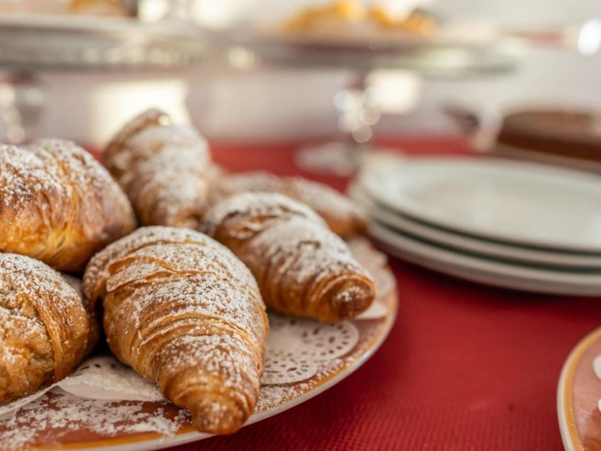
The distance of the silver serving stand at <359, 70> from the golden flaky croissant at <21, 203> is about 533mm.
The golden flaky croissant at <21, 203> sits 387mm from the camera.
Tip to tip, the silver serving stand at <359, 70> measures about 278mm.
The distance between the lens and the silver serving stand at <359, 70> is 833mm.
